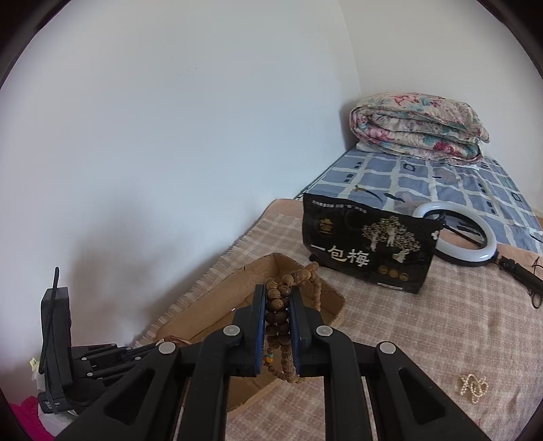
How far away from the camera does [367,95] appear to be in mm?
1081

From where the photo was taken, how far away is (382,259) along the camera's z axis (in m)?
0.305

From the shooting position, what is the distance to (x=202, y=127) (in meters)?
0.375

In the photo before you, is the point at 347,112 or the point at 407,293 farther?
the point at 347,112

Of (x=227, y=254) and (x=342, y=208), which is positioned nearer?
(x=342, y=208)

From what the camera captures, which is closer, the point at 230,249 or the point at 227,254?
the point at 227,254

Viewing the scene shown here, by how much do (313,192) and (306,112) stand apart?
301 mm

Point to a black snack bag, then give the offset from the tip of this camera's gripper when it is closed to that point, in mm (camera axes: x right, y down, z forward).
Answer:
(366, 254), offset (155, -6, 195)

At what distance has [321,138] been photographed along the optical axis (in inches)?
30.72

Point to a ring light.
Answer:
(458, 234)

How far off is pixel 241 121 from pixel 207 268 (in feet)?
1.199

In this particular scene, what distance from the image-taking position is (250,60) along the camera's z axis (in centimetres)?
40.2

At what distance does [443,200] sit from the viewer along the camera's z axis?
1.657 feet

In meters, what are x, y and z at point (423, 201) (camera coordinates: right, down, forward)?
(0.456, -0.105, 0.509)

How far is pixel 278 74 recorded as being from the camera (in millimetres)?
495

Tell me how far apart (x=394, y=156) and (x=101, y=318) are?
3.975ft

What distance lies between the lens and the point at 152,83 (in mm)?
254

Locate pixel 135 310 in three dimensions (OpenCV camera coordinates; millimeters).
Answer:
(-279, 151, 338)

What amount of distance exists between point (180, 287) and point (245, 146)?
0.369 meters
